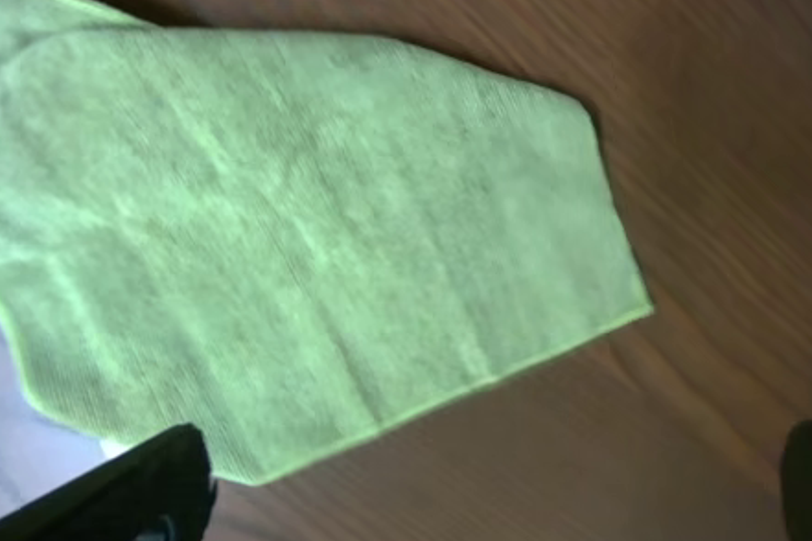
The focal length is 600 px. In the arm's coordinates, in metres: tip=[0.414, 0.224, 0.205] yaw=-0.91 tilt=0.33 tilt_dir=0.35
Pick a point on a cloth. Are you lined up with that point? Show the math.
Cloth: pixel (280, 223)
Going straight down, the gripper lands at: (444, 270)
Gap right in the image ≈ -0.080 m
Gap up in the image ≈ 0.023 m
Image right, in the arm's axes = (cos(yaw), sin(yaw)) = (cos(-0.91), sin(-0.91)) = (0.614, -0.790)
Image up, in the arm's axes = (-sin(yaw), cos(yaw)) = (0.790, 0.614)
Move = gap right × image right + gap up × image up = -0.080 × (0.614, -0.790) + 0.023 × (0.790, 0.614) = (-0.031, 0.077) m
Goal = tip + move = (0.414, 0.224) + (-0.031, 0.077) = (0.383, 0.301) m
Length of the move = √((-0.031)² + 0.077²) = 0.083 m
Lined up (within 0.02 m)? 0.083 ≥ 0.02, so no
